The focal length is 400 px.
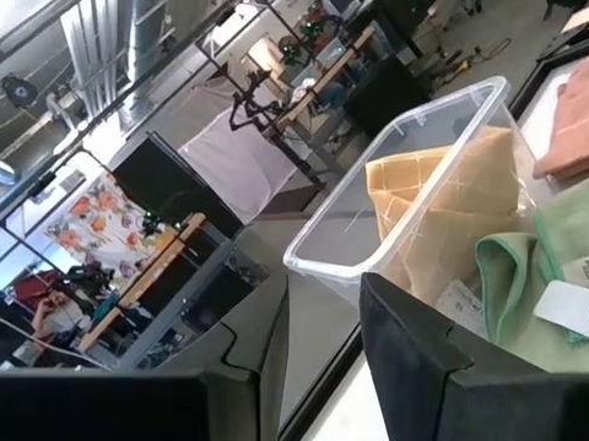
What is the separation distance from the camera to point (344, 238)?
49.0 centimetres

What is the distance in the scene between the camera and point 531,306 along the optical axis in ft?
1.088

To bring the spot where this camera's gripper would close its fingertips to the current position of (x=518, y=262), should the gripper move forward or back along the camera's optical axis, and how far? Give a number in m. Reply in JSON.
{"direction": "forward", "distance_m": 0.229}

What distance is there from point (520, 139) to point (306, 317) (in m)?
2.334

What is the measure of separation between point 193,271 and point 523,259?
10.099ft

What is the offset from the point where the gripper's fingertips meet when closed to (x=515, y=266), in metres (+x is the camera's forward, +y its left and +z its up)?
(0.244, -0.188, -0.021)

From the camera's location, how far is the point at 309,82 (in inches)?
154.59

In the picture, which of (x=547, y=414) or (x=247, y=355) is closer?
(x=547, y=414)

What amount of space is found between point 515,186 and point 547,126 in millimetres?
210

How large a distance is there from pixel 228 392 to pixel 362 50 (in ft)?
14.807

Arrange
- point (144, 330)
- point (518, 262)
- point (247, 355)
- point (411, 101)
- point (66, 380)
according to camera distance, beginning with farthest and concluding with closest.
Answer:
point (411, 101)
point (144, 330)
point (518, 262)
point (247, 355)
point (66, 380)

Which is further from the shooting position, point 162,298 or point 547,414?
point 162,298

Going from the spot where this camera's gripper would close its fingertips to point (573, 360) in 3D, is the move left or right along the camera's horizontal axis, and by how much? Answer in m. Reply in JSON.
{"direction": "right", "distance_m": 0.197}

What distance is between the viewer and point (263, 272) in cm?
346.6

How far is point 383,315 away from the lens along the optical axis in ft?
0.274

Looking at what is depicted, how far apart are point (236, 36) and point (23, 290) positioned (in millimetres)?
3523

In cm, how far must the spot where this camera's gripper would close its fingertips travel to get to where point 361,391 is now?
38.0

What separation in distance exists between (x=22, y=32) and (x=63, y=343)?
8.326 feet

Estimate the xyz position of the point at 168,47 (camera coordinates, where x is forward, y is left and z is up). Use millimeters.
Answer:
(4774, 1516, 2089)

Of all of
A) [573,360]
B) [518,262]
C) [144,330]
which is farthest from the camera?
[144,330]

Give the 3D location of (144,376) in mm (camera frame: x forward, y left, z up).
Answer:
(34, 13, -14)

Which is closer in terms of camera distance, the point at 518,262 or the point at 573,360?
the point at 573,360

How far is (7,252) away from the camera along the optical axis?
3.941 meters

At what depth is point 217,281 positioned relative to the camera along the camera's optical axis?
117.24 inches

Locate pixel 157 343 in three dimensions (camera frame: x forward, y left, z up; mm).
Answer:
(3115, 1082, -973)

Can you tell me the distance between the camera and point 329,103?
388.6 cm

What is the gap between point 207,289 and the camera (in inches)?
116.03
